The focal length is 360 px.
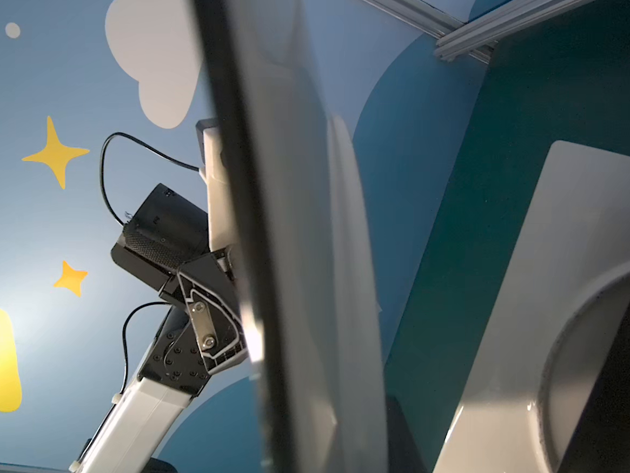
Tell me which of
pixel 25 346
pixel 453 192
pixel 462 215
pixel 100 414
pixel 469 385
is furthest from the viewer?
pixel 100 414

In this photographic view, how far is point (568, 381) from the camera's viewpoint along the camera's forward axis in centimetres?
18.4

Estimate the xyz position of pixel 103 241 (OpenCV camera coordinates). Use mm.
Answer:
(-388, 4, 714)

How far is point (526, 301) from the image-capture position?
193 mm

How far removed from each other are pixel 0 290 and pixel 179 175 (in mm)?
368

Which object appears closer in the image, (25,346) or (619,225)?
(619,225)

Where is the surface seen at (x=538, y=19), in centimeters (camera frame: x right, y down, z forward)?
(31.0, -28.1, 45.7)

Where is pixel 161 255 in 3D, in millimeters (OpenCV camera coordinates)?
(-120, 12, 302)

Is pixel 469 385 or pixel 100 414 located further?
pixel 100 414

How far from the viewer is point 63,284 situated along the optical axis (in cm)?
72.4

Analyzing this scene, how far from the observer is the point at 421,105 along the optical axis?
0.726 metres

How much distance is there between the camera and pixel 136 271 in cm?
31.4

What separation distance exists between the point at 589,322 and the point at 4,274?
2.859ft

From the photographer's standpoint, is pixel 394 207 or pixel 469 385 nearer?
pixel 469 385

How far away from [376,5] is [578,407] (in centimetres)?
69.7

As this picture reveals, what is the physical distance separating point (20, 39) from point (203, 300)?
64.5cm

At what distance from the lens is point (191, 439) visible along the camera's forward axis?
82.8 cm

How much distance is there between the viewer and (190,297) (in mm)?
262

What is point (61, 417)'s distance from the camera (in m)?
0.787

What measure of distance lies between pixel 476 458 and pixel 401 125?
2.052ft

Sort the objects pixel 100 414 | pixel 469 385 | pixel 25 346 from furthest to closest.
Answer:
1. pixel 100 414
2. pixel 25 346
3. pixel 469 385

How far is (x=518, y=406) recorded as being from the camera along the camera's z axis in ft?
0.646

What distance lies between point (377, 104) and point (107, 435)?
638 mm
